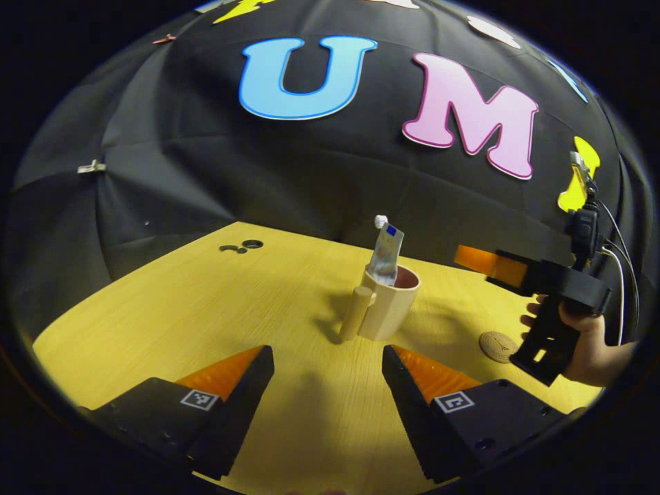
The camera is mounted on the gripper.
range to the small round brown coaster at (498, 346): 0.240 meters.
closer to camera (point (409, 204) vs point (183, 317)): Point (183, 317).
the rod-shaped handle at (356, 316) observed depth: 0.217 meters.
depth reading for point (408, 298): 0.233 meters.
line length point (469, 199) to the small round brown coaster at (498, 346): 0.352 meters.
closer to camera (the light wooden desktop at (180, 323) vs point (245, 194)): The light wooden desktop at (180, 323).
